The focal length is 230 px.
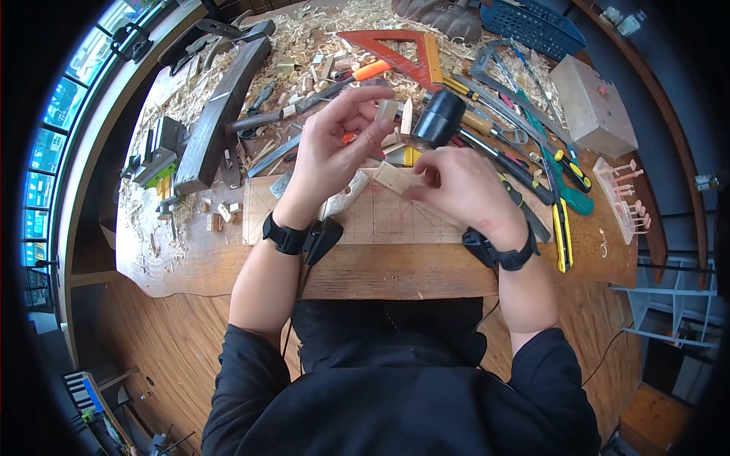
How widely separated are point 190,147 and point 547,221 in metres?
0.599

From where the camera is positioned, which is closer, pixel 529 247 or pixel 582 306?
pixel 529 247

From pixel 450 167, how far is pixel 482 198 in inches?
1.95

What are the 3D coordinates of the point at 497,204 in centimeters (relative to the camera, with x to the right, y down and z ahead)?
(12.9, -4.2, 22.9)

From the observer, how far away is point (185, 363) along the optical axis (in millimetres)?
1180

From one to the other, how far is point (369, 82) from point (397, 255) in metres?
0.310

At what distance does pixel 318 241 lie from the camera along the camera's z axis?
0.963 ft

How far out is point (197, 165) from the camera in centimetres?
23.0

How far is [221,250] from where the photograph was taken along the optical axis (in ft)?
1.180

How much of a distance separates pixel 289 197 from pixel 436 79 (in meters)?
0.307

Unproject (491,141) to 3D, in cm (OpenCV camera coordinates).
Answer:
(19.9, -18.0, 34.9)

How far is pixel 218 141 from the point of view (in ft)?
0.851

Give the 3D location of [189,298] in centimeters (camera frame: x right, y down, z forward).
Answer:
(-132.4, 38.6, 119.3)

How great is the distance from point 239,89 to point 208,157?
0.151 meters

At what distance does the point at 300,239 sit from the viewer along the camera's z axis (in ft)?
0.913

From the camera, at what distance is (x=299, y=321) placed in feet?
1.849

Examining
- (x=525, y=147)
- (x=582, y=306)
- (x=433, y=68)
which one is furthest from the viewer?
(x=582, y=306)

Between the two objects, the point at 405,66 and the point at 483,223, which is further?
the point at 405,66

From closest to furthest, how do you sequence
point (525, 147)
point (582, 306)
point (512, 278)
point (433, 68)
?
point (512, 278), point (433, 68), point (525, 147), point (582, 306)

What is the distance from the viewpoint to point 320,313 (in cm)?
54.3

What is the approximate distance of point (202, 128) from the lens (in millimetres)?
250

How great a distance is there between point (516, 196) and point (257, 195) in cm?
41.9
